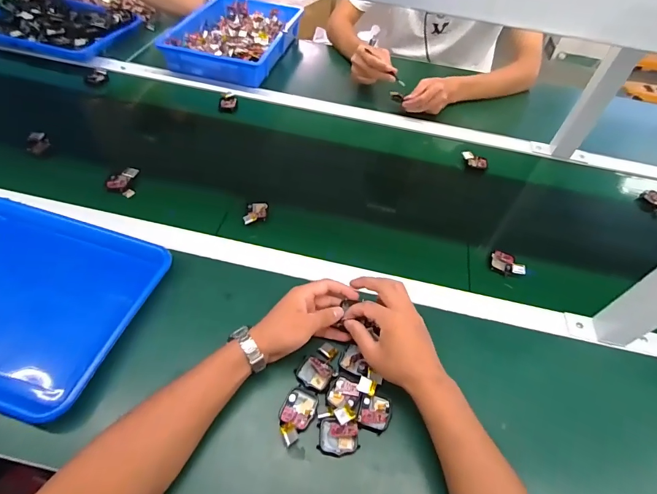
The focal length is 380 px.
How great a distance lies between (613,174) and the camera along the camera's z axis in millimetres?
763

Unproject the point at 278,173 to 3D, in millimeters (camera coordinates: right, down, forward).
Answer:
(-108, -160, 834)

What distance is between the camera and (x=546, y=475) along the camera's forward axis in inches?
17.90

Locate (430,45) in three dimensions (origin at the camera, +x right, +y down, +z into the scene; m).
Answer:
(0.277, -0.545, 1.028)

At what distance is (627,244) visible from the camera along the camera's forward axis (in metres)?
0.775

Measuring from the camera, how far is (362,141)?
2.826 feet

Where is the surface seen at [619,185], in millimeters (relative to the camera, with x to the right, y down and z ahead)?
(595, -125, 760)

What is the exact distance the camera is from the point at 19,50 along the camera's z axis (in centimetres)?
86.1

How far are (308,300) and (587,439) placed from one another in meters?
0.377

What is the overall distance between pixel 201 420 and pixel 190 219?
41.5cm

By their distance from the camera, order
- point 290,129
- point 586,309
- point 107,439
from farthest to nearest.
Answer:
point 290,129, point 586,309, point 107,439

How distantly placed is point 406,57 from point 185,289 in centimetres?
90.5

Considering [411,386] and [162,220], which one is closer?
[411,386]

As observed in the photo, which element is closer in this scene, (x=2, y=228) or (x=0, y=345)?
(x=0, y=345)

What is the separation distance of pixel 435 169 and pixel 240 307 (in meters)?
0.531

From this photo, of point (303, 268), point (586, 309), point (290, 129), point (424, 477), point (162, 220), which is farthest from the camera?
point (303, 268)

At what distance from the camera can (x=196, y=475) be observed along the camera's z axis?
408mm

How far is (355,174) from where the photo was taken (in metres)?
0.873

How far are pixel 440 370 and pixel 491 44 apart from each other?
1.018 metres

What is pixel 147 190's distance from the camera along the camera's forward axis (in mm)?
675

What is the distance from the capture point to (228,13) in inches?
40.65

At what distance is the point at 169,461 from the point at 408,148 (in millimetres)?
747

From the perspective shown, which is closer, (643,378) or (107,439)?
(107,439)
